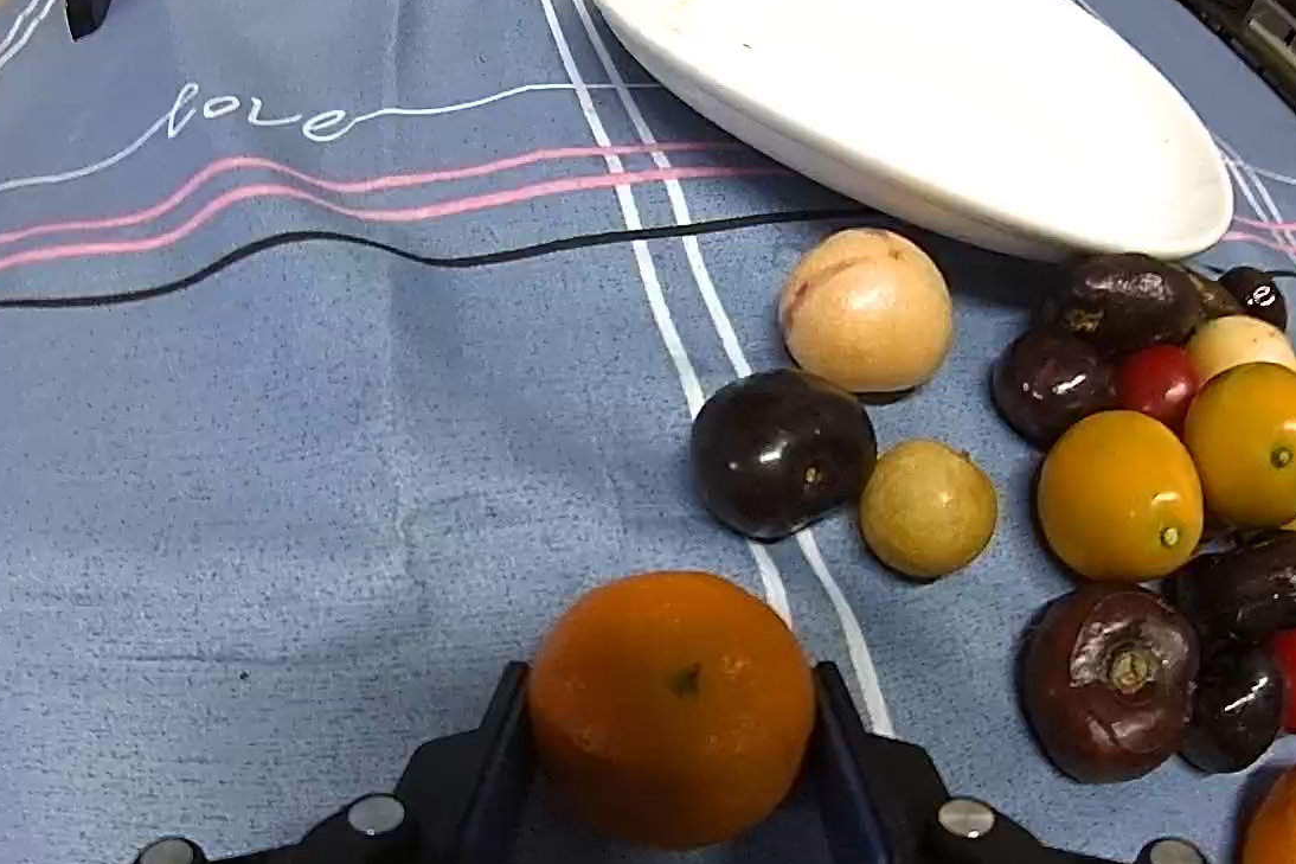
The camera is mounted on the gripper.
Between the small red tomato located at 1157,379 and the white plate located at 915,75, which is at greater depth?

the white plate

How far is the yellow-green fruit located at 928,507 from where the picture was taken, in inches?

5.2 in

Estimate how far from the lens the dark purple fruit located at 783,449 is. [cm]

13.1 cm

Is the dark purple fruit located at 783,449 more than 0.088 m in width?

no

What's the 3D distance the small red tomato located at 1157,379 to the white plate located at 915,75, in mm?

154 mm

